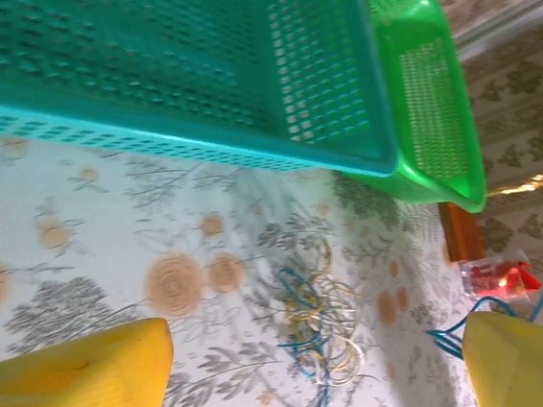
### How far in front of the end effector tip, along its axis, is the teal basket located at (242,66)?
~30.3 cm

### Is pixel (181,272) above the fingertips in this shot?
yes

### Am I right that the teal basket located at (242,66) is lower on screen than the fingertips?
no

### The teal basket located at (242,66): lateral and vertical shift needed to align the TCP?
6.8 cm to the left / 2.9 cm up

